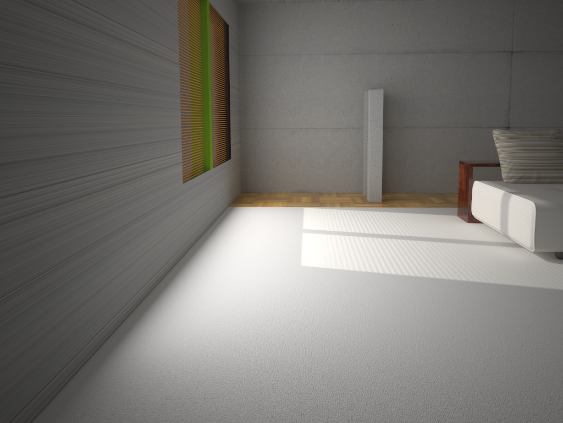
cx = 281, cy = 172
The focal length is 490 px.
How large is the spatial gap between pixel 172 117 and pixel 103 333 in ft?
6.42

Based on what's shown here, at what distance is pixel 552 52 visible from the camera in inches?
309

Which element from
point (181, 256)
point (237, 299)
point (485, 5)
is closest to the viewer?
point (237, 299)

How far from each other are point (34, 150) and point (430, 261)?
11.0 feet

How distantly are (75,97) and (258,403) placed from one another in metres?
1.68

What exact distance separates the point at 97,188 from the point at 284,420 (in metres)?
1.52

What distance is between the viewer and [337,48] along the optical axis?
316 inches

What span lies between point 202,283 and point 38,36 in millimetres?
2237

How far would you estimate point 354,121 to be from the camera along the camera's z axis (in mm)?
8131

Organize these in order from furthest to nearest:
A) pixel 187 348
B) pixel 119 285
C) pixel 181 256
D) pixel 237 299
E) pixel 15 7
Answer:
pixel 181 256 → pixel 237 299 → pixel 119 285 → pixel 187 348 → pixel 15 7

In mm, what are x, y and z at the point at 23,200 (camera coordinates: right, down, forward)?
(-1042, 114, 1965)

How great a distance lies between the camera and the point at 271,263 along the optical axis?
167 inches

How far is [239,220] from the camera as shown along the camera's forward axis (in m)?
6.04

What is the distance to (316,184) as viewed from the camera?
8288 millimetres

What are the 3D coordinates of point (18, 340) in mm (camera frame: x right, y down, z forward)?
(-1043, 667, 1930)

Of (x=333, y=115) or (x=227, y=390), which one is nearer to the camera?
(x=227, y=390)

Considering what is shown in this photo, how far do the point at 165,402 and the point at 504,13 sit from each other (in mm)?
7852

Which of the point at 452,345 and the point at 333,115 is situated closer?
the point at 452,345

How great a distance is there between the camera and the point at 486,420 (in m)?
2.02

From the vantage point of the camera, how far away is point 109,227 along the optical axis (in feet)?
9.23

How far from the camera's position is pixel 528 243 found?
14.1 ft

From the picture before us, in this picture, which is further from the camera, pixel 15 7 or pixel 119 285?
pixel 119 285

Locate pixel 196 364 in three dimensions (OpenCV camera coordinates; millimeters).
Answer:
(-436, 985, 2494)
